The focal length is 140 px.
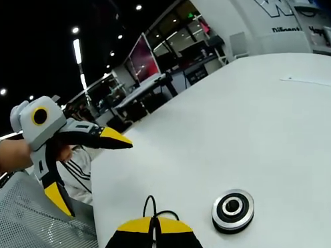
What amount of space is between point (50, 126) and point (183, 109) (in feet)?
1.241

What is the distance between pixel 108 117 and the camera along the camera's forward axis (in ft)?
10.834

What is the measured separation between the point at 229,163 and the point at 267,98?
0.211 metres

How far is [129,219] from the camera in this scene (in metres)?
0.162

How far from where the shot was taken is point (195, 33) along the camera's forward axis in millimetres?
2845

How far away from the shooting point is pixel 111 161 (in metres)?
0.372

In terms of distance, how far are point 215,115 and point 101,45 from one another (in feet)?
12.772

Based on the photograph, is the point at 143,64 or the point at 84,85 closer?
the point at 143,64

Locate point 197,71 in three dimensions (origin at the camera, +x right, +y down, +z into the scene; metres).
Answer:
(0.471, -0.784, 1.959)

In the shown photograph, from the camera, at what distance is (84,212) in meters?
0.211

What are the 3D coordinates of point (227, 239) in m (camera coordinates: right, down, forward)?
(0.062, 0.102, 0.088)

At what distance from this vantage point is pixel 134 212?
0.171 meters

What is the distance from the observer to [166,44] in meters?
3.613

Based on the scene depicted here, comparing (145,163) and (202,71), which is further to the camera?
(202,71)

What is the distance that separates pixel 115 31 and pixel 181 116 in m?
3.624

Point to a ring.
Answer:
[160,212]

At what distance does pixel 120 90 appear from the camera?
3.845m

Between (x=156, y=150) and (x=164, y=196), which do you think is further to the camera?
(x=156, y=150)
